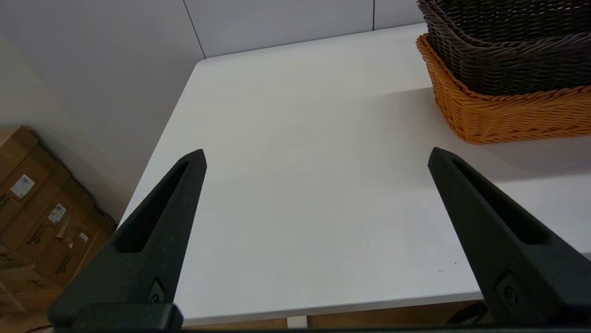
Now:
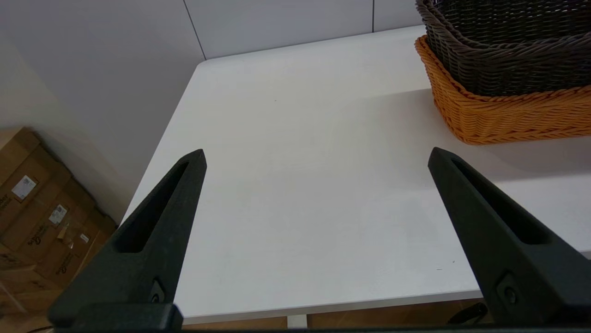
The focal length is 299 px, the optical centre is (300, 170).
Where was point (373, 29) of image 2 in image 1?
[373, 27]
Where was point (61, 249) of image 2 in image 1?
[60, 249]
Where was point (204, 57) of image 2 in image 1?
[203, 56]
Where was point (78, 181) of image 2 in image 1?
[77, 180]
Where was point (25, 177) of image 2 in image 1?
[23, 176]
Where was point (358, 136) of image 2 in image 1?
[359, 135]
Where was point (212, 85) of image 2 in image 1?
[211, 83]
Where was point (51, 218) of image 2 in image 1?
[50, 217]
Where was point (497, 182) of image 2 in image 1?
[497, 182]
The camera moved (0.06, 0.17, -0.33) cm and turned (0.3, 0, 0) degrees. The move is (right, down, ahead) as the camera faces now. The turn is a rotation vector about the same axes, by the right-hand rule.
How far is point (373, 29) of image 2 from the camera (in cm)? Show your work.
Same point in image 1: (373, 27)
Lens distortion: small
Without the rotation = (373, 27) rotated by (-0.3, 0, 0) degrees = (373, 29)
Disparity in x = 373 − 373 = 0 px, too small to triangulate
Depth by eye ≈ 65.8 cm
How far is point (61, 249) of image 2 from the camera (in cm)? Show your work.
Same point in image 1: (60, 249)
Lens distortion: small
Without the rotation = (60, 249) rotated by (-0.3, 0, 0) degrees = (60, 251)
Disparity in y = 251 − 249 = 2 px, too small to triangulate
Depth by eye ≈ 87.2 cm
